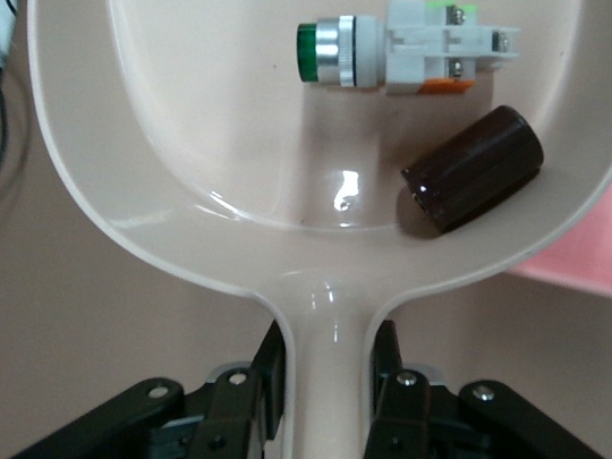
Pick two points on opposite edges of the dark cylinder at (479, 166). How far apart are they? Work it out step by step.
Real size ~ 5.4 cm
Opposite edges: (419, 206), (533, 131)
Size in the image = sqrt((533 - 419)**2 + (206 - 131)**2) = 136 px
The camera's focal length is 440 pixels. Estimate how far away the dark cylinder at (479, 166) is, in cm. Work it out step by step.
Distance from the camera = focal length * real size / size in the image = 440 * 5.4 / 136 = 17.5 cm
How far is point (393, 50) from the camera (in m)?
0.18
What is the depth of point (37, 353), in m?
0.38
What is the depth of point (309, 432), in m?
0.13
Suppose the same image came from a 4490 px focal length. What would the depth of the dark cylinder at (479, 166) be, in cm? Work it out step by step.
Distance from the camera = focal length * real size / size in the image = 4490 * 5.4 / 136 = 178.3 cm
